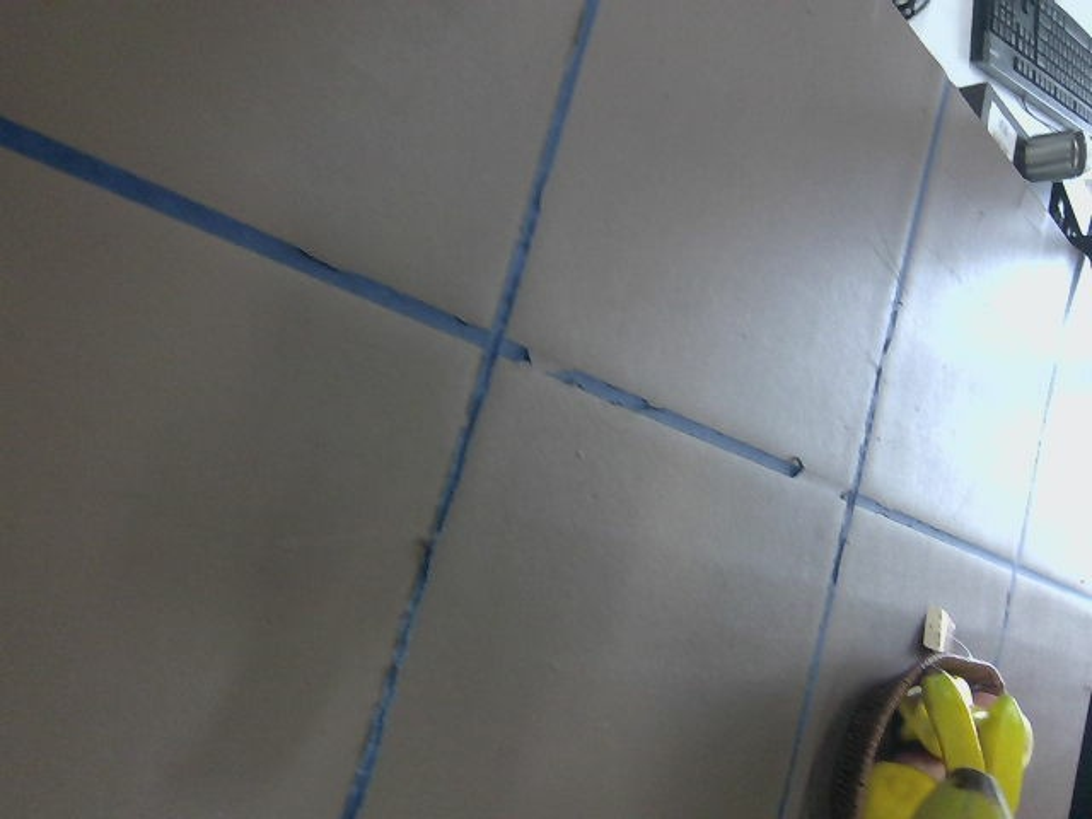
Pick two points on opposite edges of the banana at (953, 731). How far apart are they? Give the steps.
Real span ≈ 7.7 cm
Endpoints: (941, 671), (961, 766)
Apparent span = √((961 − 941)² + (766 − 671)²) = 97 px
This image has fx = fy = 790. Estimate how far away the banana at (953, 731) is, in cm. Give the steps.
Distance = focal length × real span / apparent span = 790 × 7.7 / 97 = 62.7 cm
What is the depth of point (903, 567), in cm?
72.0
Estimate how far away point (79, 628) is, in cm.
29.7
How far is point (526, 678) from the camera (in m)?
0.440
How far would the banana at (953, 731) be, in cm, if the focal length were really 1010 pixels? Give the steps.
Distance = focal length × real span / apparent span = 1010 × 7.7 / 97 = 80.2 cm
